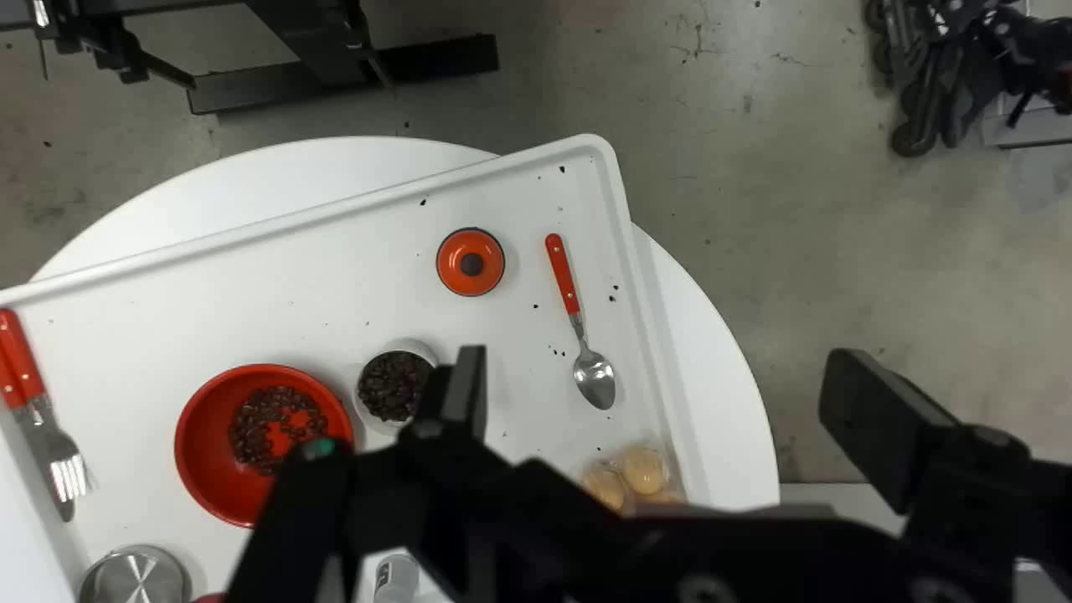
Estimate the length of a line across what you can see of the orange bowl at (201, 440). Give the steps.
Physical size ≈ 15.9 cm
Opposite edges: (187, 489), (316, 380)
Size in pixels = √((316 − 187)² + (489 − 380)²) = 169 px
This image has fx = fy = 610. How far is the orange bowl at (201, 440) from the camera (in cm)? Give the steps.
Depth = focal length × physical size ÷ size in pixels = 610 × 15.9 ÷ 169 = 57.4 cm
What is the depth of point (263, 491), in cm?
63.0
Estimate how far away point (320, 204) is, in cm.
59.7
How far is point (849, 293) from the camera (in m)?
1.621
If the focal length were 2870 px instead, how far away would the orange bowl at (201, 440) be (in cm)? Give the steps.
Depth = focal length × physical size ÷ size in pixels = 2870 × 15.9 ÷ 169 = 270.0 cm
